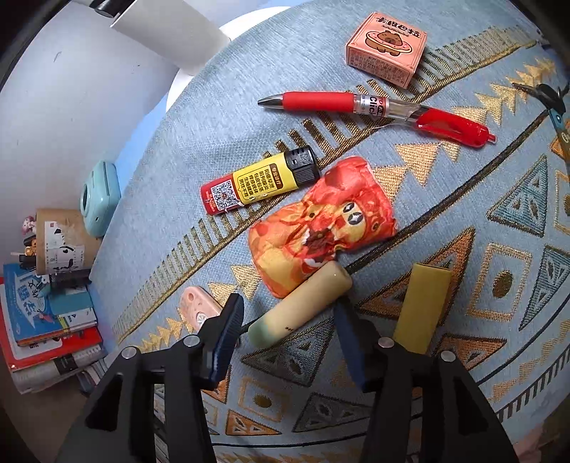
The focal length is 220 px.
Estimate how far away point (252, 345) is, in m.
0.148
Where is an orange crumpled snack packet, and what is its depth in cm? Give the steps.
Location: (321, 224)
Opposite edges: (253, 262), (383, 188)
Size in the image = √((383 − 253)² + (262 − 188)²) = 150 px
True size ≈ 8.0 cm
Distance from the camera = focal length × true size / size in the image = 220 × 8.0 / 150 = 11.7 cm
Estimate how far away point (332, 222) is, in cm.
10.9
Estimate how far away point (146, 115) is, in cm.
19.2
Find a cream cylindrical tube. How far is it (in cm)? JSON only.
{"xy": [299, 308], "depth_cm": 11.6}
